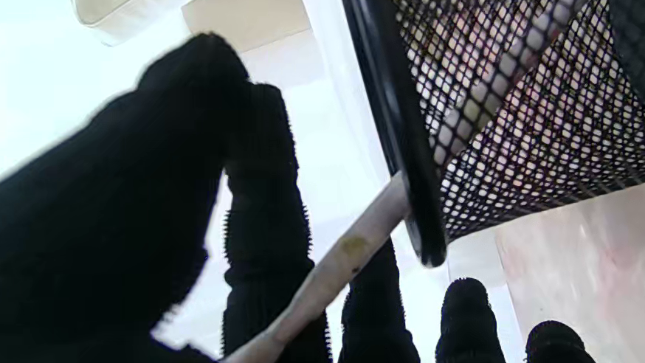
What's the z-distance of the spot at (126, 66) from the camera?
41.8cm
Report the depth value at the spot at (381, 68).
6.5cm
is the spot at (605, 18) behind the spot at (256, 18) depth-wise
Answer yes or no.
no
Estimate the camera's range to the spot at (633, 224).
17.2cm
Between the spot at (256, 18) and the spot at (605, 18), what's the distance?
39.9cm
I'd like the distance from the camera to the spot at (517, 320).
41.8cm
What depth does the camera see the spot at (257, 62) at?
43.7cm
How far is the spot at (126, 66) away from the spot at (257, 62)?
12.7cm
